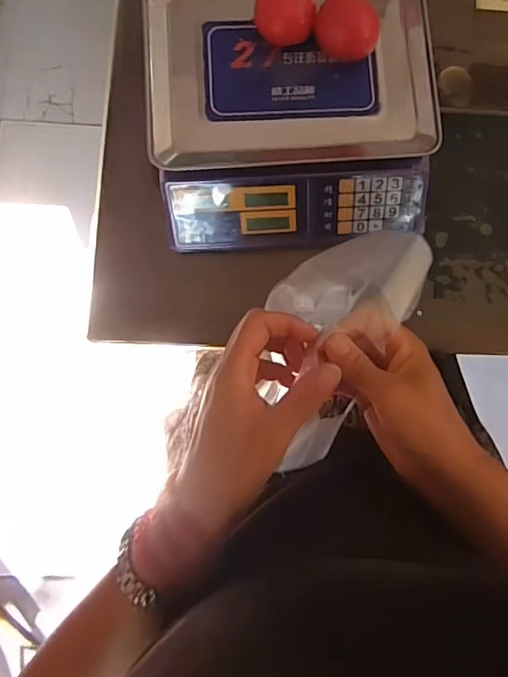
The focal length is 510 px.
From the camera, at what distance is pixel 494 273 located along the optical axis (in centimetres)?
65.9

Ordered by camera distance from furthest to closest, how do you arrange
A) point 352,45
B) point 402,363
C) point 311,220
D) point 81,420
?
point 81,420
point 311,220
point 352,45
point 402,363

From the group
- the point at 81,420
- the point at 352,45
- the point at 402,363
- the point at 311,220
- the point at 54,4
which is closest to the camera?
the point at 402,363

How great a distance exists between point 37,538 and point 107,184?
1475 millimetres

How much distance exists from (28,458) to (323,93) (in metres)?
1.588

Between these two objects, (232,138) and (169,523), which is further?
(232,138)

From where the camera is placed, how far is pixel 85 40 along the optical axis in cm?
137.8

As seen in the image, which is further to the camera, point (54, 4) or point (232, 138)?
point (54, 4)

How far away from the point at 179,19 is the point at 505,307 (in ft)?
1.814

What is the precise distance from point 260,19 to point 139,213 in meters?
0.294

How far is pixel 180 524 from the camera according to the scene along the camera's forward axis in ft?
1.086

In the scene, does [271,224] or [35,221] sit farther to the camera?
[35,221]

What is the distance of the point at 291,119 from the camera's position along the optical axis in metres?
0.547

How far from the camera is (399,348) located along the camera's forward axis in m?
0.332

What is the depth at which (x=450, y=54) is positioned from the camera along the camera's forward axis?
65.0cm

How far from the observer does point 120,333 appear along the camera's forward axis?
0.709 m

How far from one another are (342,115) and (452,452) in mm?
398

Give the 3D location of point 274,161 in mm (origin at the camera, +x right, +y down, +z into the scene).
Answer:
(24, -206, 558)

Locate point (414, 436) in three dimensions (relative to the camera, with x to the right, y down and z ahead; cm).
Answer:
(10.1, 5.8, 32.2)

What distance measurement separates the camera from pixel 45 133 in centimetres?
143.8

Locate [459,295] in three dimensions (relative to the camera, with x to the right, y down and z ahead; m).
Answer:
(0.282, -0.062, 0.667)

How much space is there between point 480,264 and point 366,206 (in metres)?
0.191

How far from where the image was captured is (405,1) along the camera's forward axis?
517 millimetres
